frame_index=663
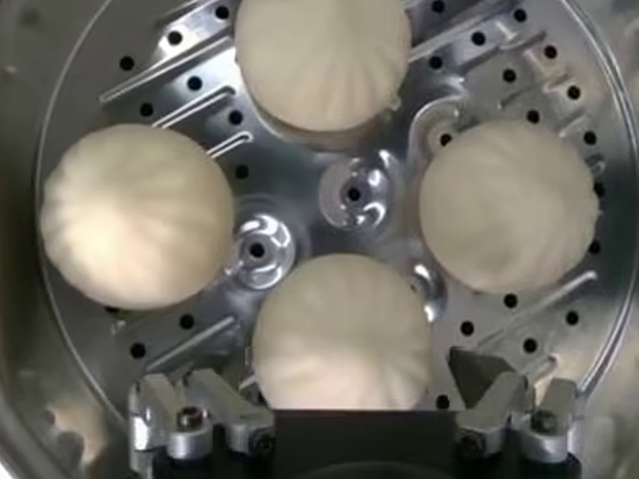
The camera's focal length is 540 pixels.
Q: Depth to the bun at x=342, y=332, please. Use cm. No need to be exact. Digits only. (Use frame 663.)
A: 22
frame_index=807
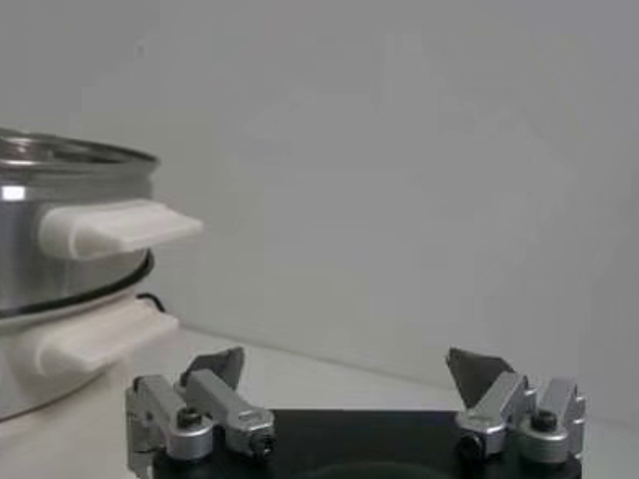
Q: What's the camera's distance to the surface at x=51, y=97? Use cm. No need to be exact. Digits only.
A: 67
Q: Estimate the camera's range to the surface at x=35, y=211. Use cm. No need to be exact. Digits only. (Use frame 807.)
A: 25
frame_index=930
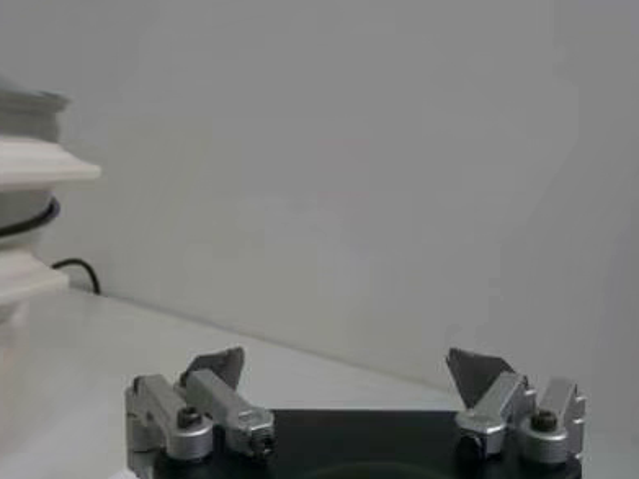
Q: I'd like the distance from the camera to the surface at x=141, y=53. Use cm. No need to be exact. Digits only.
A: 58
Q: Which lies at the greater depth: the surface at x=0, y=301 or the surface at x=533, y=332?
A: surface at x=533, y=332
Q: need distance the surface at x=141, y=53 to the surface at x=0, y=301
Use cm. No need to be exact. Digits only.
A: 41
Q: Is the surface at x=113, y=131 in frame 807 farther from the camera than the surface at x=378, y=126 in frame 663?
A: Yes.
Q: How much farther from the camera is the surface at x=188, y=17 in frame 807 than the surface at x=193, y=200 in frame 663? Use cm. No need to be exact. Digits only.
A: 41
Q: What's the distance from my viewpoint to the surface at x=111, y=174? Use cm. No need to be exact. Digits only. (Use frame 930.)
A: 60
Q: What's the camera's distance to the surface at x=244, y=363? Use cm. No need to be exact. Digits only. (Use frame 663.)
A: 24
